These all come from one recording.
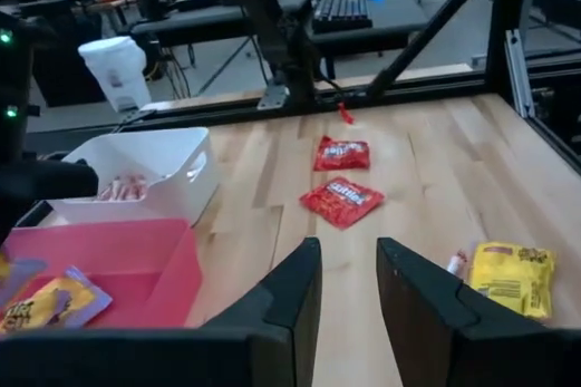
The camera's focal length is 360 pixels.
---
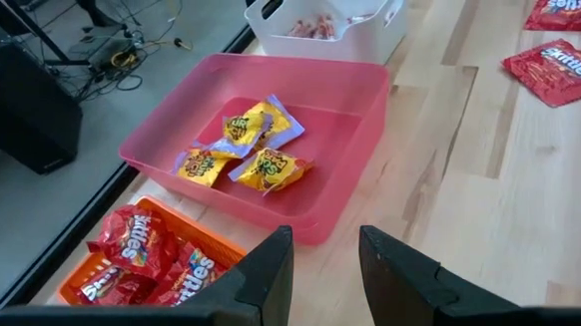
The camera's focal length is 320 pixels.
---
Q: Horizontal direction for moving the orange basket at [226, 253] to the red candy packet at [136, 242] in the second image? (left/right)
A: left
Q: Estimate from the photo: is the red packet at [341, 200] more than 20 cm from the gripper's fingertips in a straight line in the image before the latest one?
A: yes
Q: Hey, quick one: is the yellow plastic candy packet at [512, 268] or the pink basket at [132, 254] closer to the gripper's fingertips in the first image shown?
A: the yellow plastic candy packet
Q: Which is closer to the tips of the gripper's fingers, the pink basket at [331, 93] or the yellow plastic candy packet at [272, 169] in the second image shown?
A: the yellow plastic candy packet
